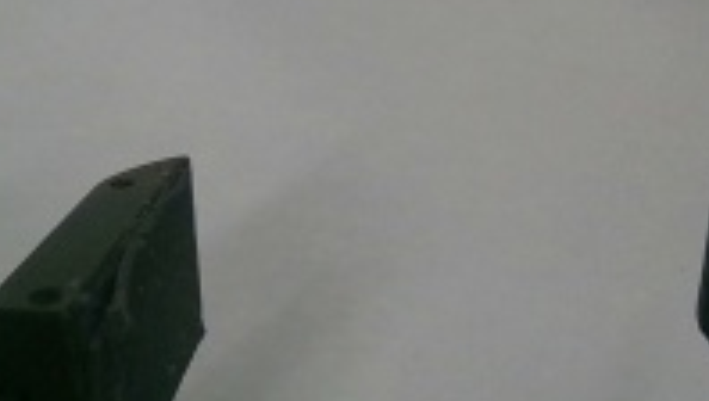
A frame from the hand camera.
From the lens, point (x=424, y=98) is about 20 centimeters away.
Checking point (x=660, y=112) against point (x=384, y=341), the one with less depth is point (x=384, y=341).
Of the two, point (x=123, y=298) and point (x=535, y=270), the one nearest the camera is point (x=123, y=298).
